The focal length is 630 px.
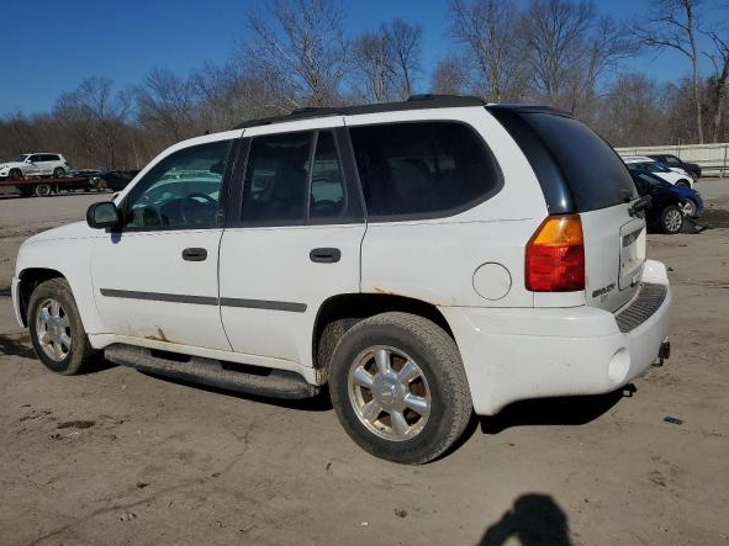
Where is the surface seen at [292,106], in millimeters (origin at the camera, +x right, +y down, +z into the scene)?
(-2613, -6085, 22974)

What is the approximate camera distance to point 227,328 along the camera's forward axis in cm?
388

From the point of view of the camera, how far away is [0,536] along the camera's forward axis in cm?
291

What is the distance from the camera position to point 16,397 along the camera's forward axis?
4690 millimetres

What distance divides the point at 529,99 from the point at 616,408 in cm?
3741

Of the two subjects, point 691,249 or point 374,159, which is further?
point 691,249

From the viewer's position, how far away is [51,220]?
21.0 metres

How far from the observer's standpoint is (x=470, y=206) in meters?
3.09

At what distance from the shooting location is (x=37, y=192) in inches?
1559

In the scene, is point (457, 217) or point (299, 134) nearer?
point (457, 217)

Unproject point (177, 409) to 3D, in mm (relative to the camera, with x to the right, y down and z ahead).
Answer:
(-1292, 943, 4354)

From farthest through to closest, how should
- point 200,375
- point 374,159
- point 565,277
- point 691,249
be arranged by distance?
point 691,249 → point 200,375 → point 374,159 → point 565,277

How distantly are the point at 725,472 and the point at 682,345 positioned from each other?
2255 millimetres

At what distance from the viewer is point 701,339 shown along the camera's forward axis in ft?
17.9

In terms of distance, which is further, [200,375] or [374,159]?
[200,375]

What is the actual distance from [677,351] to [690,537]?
274cm

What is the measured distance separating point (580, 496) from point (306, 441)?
156cm

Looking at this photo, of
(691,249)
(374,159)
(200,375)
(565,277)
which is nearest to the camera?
(565,277)

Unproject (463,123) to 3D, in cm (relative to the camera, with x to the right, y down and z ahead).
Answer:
(50, -76, 322)

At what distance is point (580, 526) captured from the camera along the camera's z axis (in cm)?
282

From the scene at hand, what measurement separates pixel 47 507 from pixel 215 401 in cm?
144

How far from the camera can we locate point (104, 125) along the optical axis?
76029 mm

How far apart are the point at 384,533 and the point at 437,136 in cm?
196
